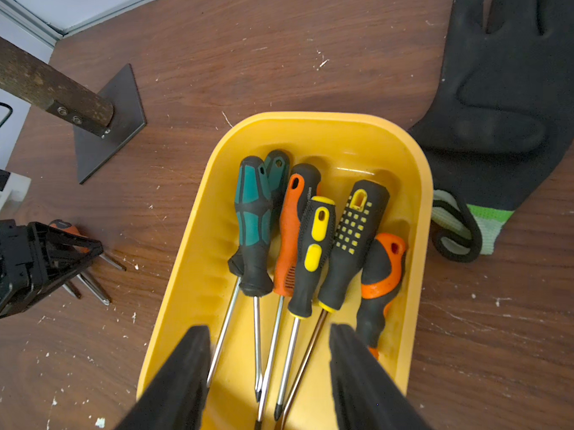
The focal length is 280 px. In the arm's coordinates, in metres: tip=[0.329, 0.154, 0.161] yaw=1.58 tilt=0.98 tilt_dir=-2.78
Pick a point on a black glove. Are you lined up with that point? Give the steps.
Black glove: pixel (520, 99)
Where the gripper would land if lowered vertically: (355, 332)
Error right in the image ~ 0.133 m
Error up in the image ~ 0.139 m
Image right, in the arm's axes = (cos(yaw), sin(yaw)) = (cos(1.58), sin(1.58)) = (-0.009, 1.000)
Image up, in the arm's axes = (-sin(yaw), cos(yaw)) = (-1.000, -0.009)
Move = error right * image right + error up * image up = 0.133 * (-0.009, 1.000) + 0.139 * (-1.000, -0.009) = (-0.140, 0.132) m
New position = tip + move = (0.329, 0.154) + (-0.140, 0.132) = (0.189, 0.286) m
Length of the move = sqrt((-0.140)**2 + 0.132**2) = 0.192 m
Lined up (within 0.02 m)? 0.192 >= 0.02, so no
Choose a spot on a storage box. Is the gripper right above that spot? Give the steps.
Storage box: pixel (343, 144)
Where the gripper would land if lowered vertically: (355, 332)
Error right in the image ~ 0.015 m (measured in the arm's xy plane; from this camera angle, the point appears left of the landing spot)
Error up in the image ~ 0.122 m
Image right, in the arm's axes = (cos(yaw), sin(yaw)) = (cos(1.58), sin(1.58)) = (-0.009, 1.000)
Image up, in the arm's axes = (-sin(yaw), cos(yaw)) = (-1.000, -0.009)
Move = error right * image right + error up * image up = 0.015 * (-0.009, 1.000) + 0.122 * (-1.000, -0.009) = (-0.122, 0.014) m
New position = tip + move = (0.329, 0.154) + (-0.122, 0.014) = (0.207, 0.168) m
Length of the move = sqrt((-0.122)**2 + 0.014**2) = 0.123 m
Lined up (within 0.02 m)? 0.123 >= 0.02, so no
